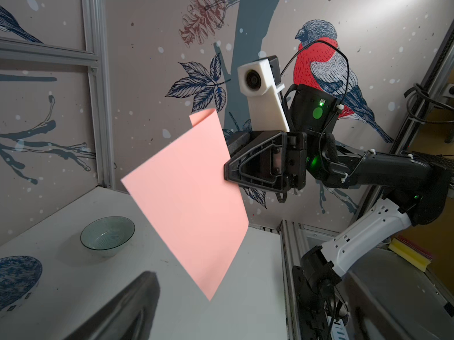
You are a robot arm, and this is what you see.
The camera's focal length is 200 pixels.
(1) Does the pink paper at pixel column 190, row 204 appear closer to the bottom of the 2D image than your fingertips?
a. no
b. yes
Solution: a. no
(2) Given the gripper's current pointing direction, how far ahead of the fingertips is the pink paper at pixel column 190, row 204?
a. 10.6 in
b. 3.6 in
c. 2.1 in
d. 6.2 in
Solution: c. 2.1 in
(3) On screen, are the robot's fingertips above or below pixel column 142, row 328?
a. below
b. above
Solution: b. above
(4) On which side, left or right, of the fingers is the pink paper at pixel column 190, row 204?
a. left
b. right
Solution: a. left
